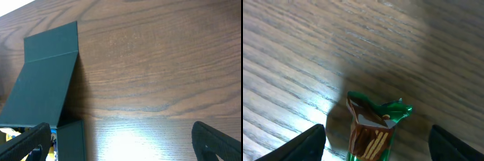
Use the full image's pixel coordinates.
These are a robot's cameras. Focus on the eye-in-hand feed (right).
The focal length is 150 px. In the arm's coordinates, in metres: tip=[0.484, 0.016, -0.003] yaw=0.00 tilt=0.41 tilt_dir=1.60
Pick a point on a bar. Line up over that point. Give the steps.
Bar: at (370, 132)
Going straight down, the gripper lands at: (374, 132)
Error right in the picture ~ -0.002 m
Error up in the picture ~ 0.007 m
Picture right, in the arm's axes = (cos(yaw), sin(yaw)) = (cos(0.00), sin(0.00)) = (1.000, 0.000)
Picture up, in the arm's axes = (-sin(yaw), cos(yaw)) = (0.000, 1.000)
Move = error right * picture right + error up * picture up = -0.002 * (1.000, 0.000) + 0.007 * (0.000, 1.000) = (-0.002, 0.007) m
Target = tip + move = (0.484, 0.016) + (-0.002, 0.007) = (0.482, 0.023) m
Distance to move = sqrt((-0.002)**2 + 0.007**2) = 0.007 m
Lined up to begin with (within 0.02 m)? 0.007 < 0.02, so yes
